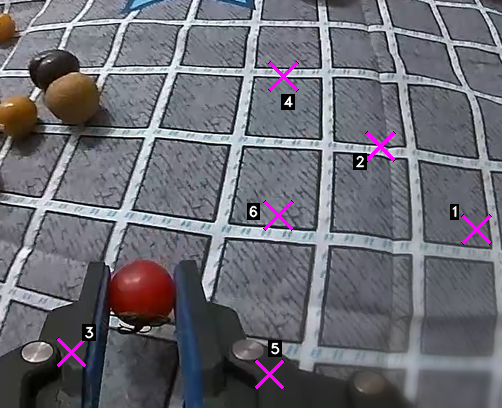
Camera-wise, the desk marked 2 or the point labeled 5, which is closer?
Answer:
point labeled 5
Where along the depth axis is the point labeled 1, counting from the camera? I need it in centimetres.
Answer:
15
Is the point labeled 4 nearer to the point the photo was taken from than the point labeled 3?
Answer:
no
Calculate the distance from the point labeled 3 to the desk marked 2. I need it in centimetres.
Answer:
15
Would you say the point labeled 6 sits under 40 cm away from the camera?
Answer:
yes
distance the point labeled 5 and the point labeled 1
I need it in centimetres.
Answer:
12
